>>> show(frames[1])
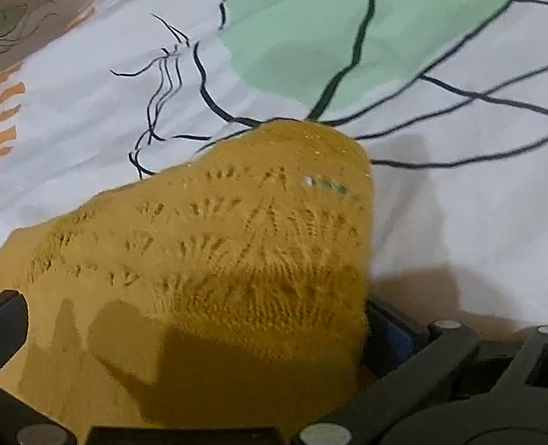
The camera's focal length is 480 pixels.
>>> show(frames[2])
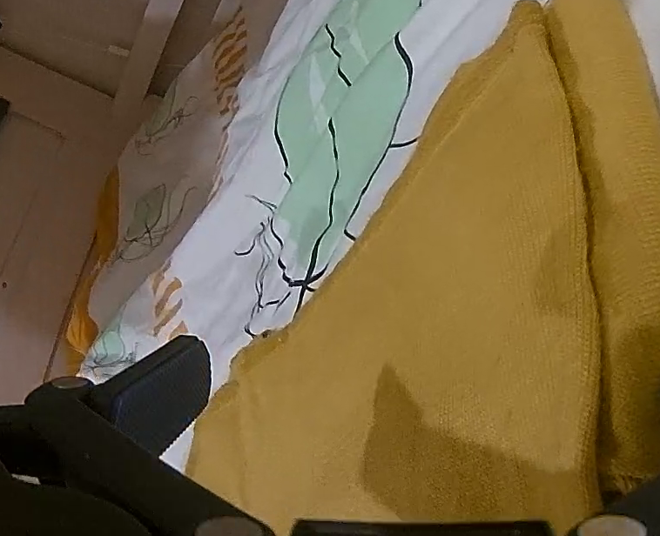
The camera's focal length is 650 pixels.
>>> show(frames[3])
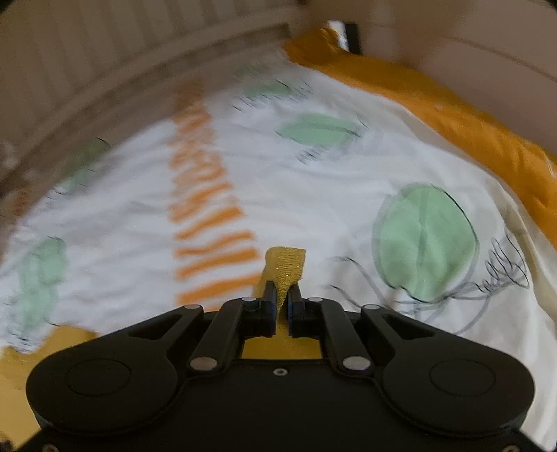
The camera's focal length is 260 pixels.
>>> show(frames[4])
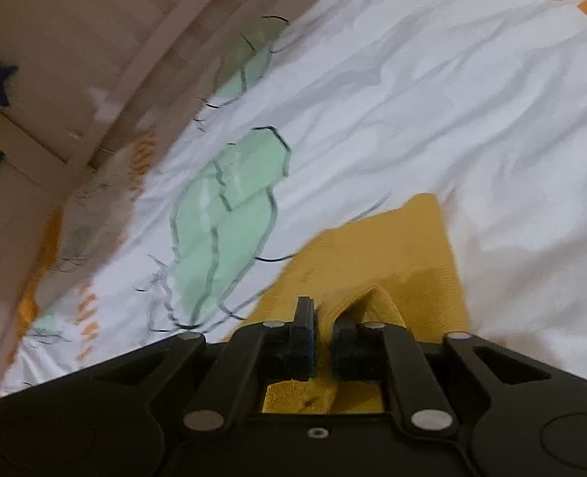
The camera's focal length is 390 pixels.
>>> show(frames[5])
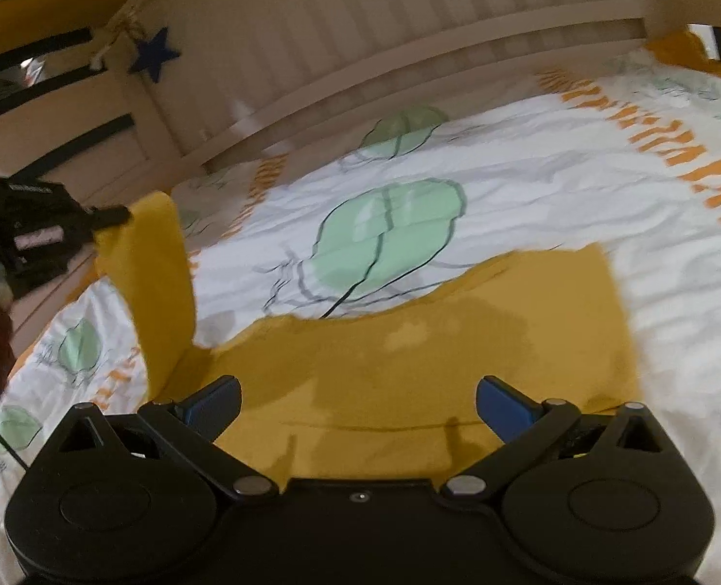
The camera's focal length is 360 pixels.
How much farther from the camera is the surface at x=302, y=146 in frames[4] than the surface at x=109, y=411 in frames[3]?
29.5cm
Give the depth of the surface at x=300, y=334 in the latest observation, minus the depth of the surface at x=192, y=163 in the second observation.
-65.0cm
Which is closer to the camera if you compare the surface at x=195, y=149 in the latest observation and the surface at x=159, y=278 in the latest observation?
The surface at x=159, y=278 in the latest observation
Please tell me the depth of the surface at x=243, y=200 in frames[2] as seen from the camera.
59.5cm
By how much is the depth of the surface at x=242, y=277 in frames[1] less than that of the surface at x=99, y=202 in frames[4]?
85.2cm
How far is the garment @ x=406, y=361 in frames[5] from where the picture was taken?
26.3cm
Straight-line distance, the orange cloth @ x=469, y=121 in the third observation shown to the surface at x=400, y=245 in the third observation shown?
20.7cm
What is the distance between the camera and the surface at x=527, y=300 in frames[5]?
24.4cm
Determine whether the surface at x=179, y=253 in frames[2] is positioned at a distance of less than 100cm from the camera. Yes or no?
Yes
